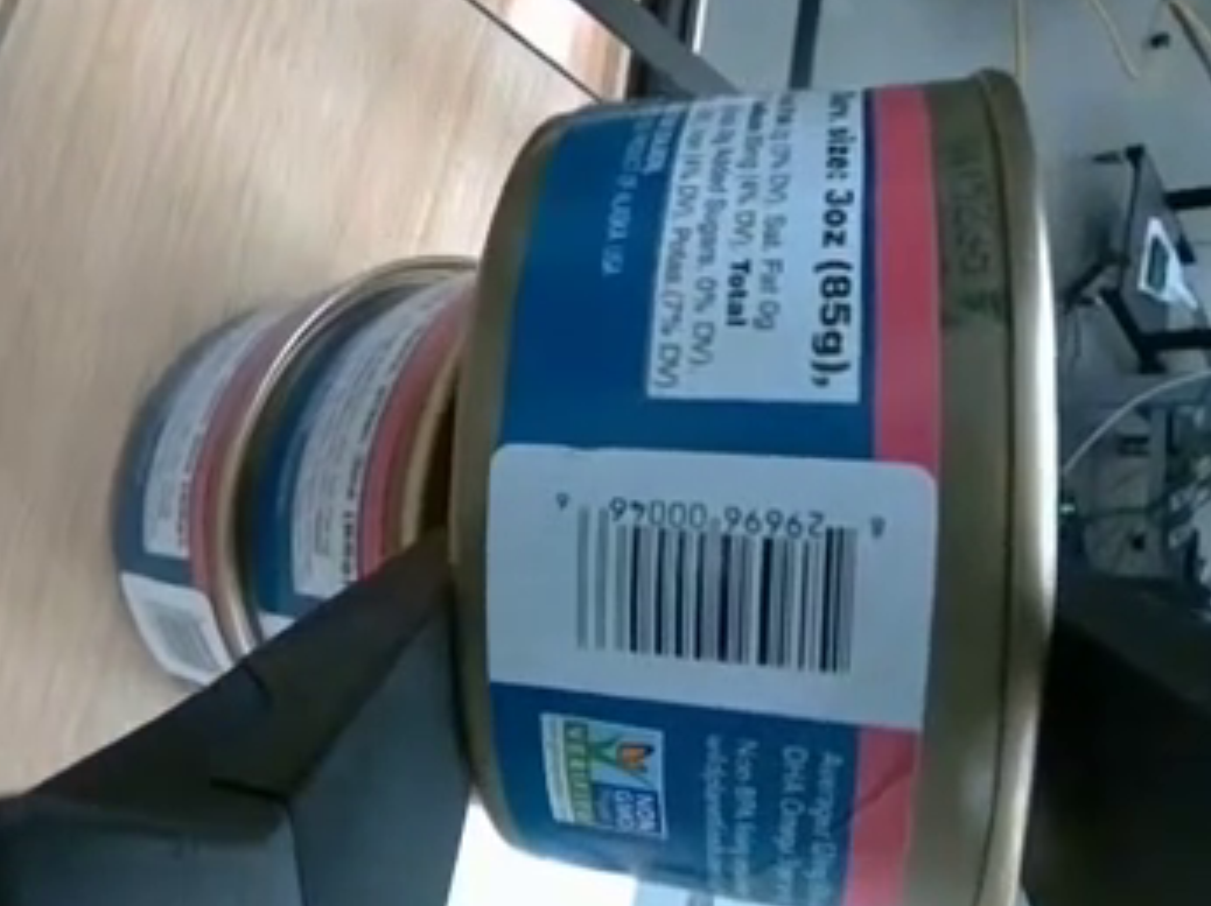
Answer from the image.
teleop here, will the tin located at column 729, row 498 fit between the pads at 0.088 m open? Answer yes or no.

yes

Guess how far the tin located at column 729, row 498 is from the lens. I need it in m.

Estimated at 0.080 m.

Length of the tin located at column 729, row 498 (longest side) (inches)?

About 2.6 in.

